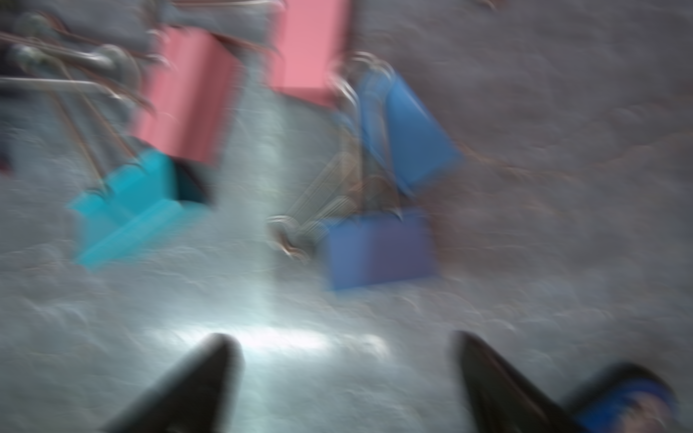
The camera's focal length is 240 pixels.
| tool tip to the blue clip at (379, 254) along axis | 3.2 cm. |
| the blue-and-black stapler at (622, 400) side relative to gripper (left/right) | Right. |
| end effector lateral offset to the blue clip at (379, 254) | Right by 1.7 cm. |
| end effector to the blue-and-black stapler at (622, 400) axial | 1.8 cm. |
